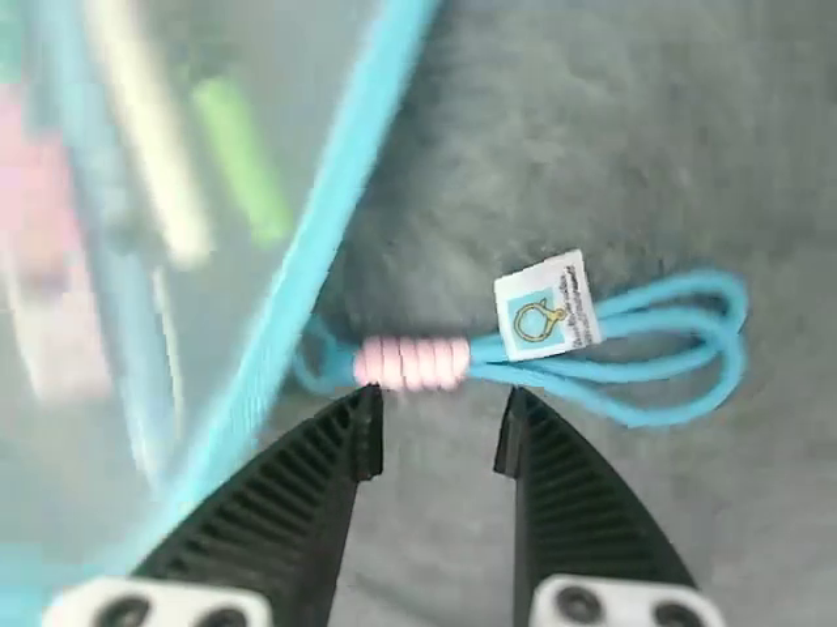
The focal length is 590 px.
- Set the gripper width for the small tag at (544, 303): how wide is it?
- 1.2 inches
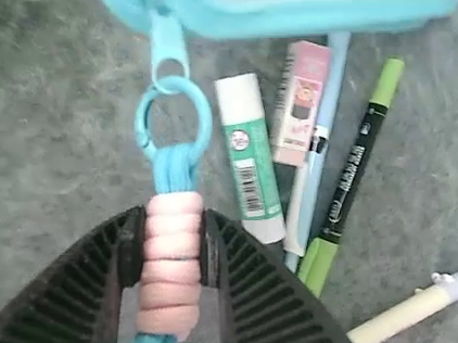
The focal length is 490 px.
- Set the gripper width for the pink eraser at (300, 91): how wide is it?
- 0.8 inches
